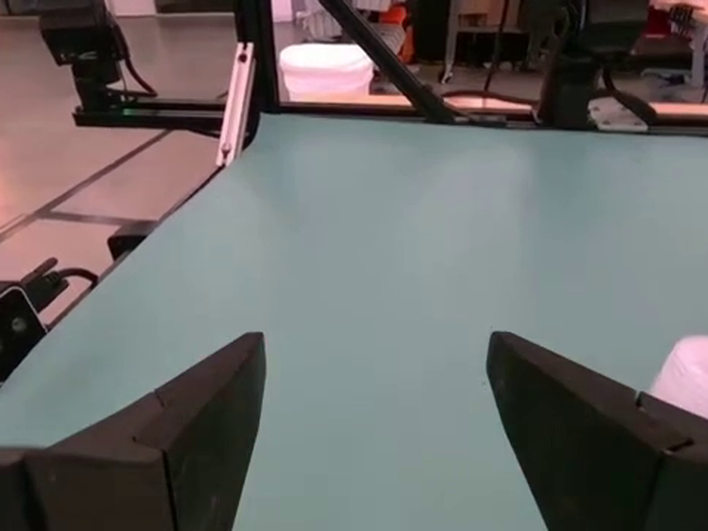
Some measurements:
Estimate the camera's range to the spot at pixel (322, 124). Answer in centimetres. Format: JSON Answer: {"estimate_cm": 60.3}
How far off is the spot at pixel (525, 202) from whoever took this picture? Answer in centimetres. Format: JSON Answer: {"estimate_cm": 43.3}
What's the camera's distance to the spot at pixel (657, 294)? Answer in centimetres. Format: JSON Answer: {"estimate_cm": 32.6}
